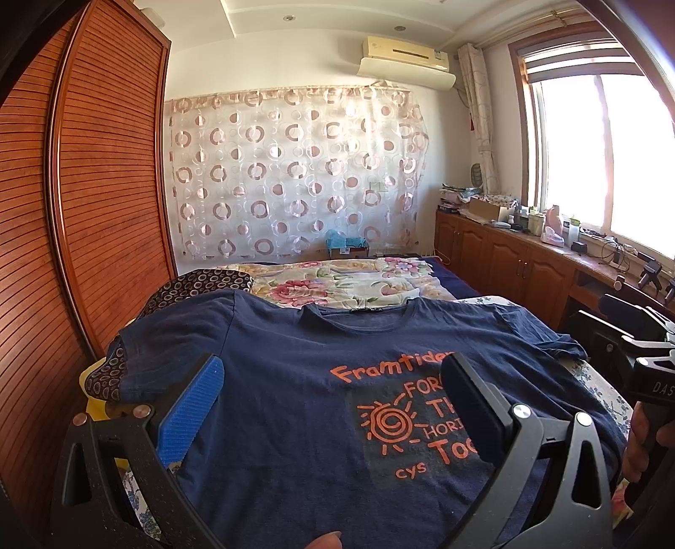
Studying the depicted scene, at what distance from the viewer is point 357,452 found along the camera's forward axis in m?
0.214

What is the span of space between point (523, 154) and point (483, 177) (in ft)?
1.495

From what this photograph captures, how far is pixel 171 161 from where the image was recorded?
1.678m

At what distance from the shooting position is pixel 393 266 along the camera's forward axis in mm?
1433

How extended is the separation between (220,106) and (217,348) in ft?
6.931

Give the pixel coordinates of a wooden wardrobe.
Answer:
(84, 190)

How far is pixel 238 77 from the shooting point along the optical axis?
4.958 feet

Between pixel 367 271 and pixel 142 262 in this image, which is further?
pixel 367 271

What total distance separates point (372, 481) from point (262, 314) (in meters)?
0.290

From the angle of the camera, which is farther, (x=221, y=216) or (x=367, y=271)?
(x=221, y=216)

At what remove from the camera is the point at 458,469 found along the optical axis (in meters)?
0.179

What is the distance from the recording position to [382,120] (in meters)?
1.807

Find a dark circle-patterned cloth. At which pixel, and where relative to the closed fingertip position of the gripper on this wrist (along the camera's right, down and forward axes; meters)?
[190, 287], offset (-0.240, -0.031, 0.270)

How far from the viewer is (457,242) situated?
6.360 feet

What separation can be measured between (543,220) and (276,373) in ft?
5.998

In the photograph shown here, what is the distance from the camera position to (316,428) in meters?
0.244

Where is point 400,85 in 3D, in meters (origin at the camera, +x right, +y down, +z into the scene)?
(0.597, -1.699, 1.698)

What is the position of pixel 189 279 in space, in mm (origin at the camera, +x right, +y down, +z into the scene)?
(-252, -10, 418)

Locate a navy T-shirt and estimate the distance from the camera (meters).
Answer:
(295, 380), 0.302 meters

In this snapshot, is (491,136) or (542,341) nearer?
(542,341)

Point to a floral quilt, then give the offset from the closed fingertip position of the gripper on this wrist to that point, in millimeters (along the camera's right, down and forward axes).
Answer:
[337,283], offset (32, -44, 1123)
